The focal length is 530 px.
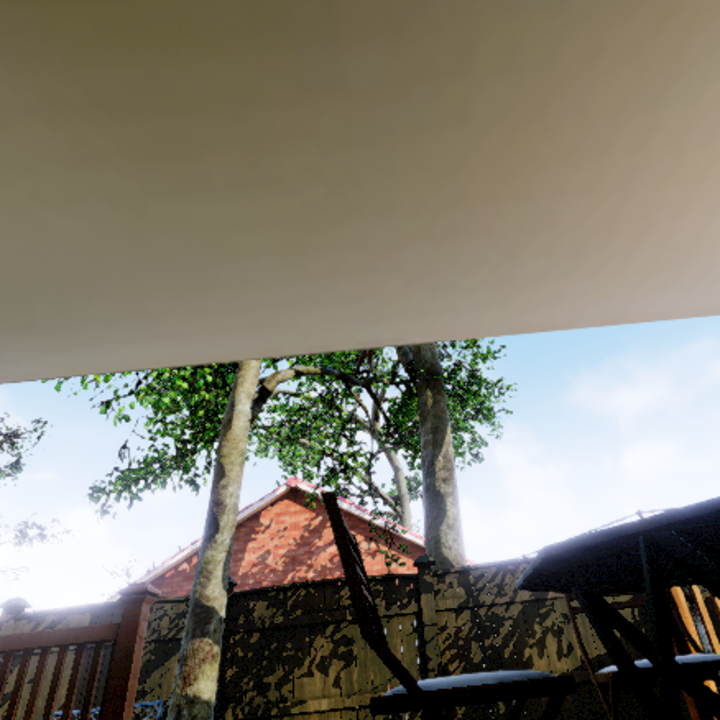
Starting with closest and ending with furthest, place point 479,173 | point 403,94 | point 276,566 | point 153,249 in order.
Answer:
point 403,94 < point 479,173 < point 153,249 < point 276,566

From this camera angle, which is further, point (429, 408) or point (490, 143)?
point (429, 408)

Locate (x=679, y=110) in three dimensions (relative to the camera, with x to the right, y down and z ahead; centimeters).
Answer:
(141, -110, 214)

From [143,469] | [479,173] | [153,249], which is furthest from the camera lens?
[143,469]

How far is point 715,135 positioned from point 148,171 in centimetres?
259

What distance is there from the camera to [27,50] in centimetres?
193

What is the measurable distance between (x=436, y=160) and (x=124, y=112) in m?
1.30

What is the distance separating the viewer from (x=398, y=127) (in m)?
2.20

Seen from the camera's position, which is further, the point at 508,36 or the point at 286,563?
the point at 286,563

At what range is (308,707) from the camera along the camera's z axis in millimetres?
7297

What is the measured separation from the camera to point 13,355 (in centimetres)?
358

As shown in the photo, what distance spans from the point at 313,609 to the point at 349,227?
6789 mm

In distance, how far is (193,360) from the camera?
146 inches

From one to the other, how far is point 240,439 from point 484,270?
18.1 ft

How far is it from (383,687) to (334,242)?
22.2 feet

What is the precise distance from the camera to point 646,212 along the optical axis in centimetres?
264

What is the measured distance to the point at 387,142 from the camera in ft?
7.42

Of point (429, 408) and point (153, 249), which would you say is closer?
point (153, 249)

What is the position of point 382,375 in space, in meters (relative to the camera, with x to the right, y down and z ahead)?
(1.24, 0.71, 26.44)

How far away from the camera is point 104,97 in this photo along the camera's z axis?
6.84 ft

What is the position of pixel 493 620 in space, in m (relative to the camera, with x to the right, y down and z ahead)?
(1.94, 3.68, 7.53)

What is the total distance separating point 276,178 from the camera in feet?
7.94

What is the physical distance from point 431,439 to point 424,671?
5.60 metres
